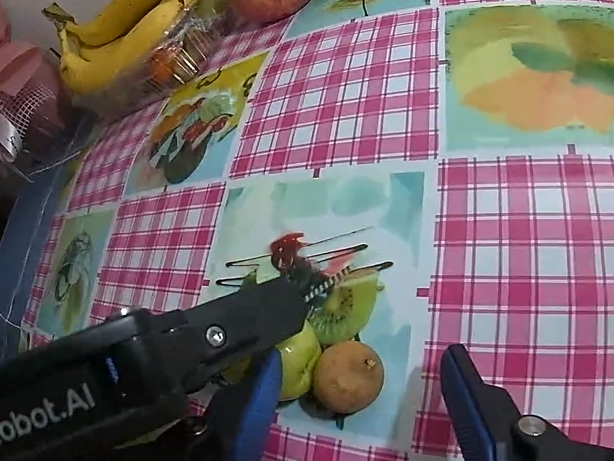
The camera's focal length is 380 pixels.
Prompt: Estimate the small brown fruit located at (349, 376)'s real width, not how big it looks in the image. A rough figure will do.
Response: 1 inch

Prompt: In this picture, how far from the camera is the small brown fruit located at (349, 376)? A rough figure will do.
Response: About 5 inches from the camera.

